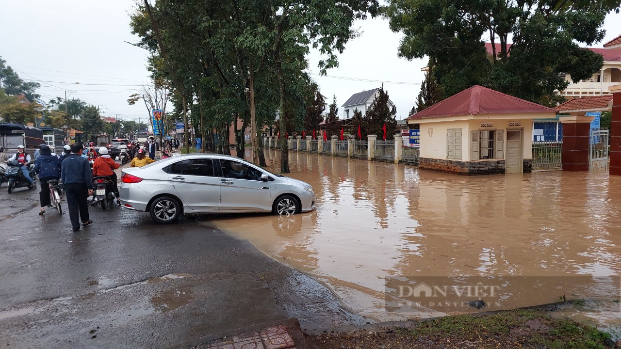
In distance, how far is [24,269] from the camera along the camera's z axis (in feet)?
20.1

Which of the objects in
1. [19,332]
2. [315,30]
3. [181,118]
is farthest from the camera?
[181,118]

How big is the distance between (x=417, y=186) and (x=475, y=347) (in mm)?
12068

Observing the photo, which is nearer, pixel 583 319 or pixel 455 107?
pixel 583 319

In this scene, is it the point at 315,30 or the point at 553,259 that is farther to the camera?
the point at 315,30

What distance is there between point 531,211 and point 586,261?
14.0 ft

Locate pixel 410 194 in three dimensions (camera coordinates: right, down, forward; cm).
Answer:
(318, 64, 1332)

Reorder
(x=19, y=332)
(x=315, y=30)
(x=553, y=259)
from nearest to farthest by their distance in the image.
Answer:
(x=19, y=332)
(x=553, y=259)
(x=315, y=30)

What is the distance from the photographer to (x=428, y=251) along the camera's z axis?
6848 millimetres

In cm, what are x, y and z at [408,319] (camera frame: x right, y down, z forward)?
(102, 152, 439)

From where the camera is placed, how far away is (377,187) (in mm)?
15055

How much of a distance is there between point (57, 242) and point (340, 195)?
7.91m

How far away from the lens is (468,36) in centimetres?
2594

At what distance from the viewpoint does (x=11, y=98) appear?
60.5m

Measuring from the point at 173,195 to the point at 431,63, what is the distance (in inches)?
914

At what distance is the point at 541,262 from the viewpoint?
6.22 m

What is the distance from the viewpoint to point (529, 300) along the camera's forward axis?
4859 mm

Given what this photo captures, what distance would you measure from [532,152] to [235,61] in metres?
16.3

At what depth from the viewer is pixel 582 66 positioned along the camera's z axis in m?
24.0

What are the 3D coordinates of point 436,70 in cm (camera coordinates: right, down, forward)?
(829, -689, 2764)

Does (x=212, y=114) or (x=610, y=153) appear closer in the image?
(x=610, y=153)

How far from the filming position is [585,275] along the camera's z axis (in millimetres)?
5684

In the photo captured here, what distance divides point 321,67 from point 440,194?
22.2 feet
